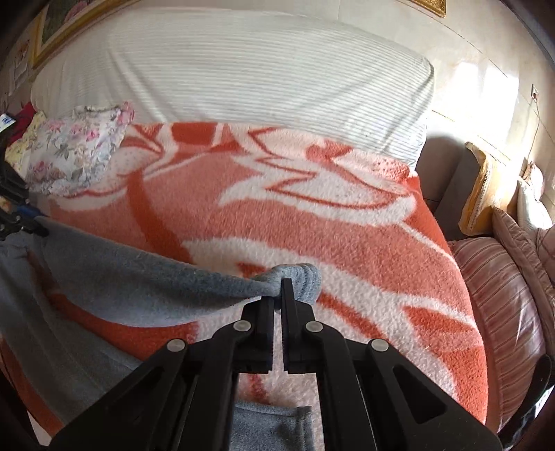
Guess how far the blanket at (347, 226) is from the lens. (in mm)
326

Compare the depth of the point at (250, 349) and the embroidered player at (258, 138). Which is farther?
not in the image

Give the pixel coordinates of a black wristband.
not in frame

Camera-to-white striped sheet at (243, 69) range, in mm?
384

